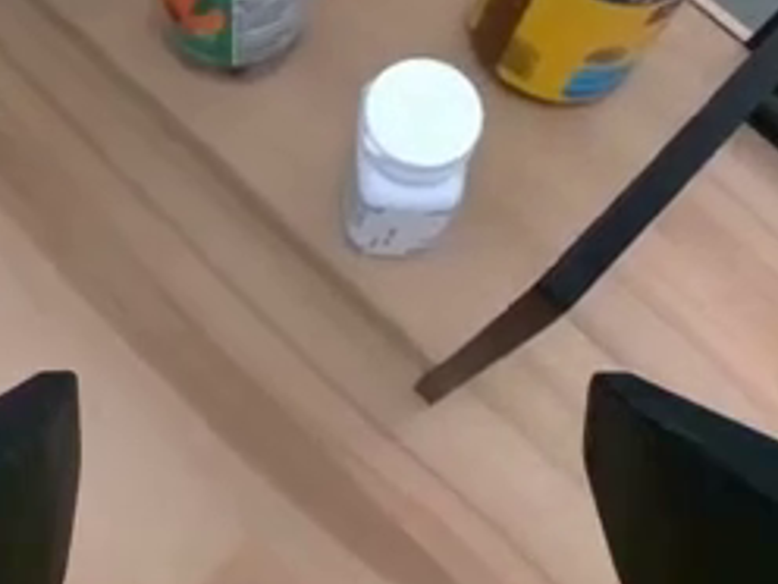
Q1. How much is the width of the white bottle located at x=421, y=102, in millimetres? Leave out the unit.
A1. 36

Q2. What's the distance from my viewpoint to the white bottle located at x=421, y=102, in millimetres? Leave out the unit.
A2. 336

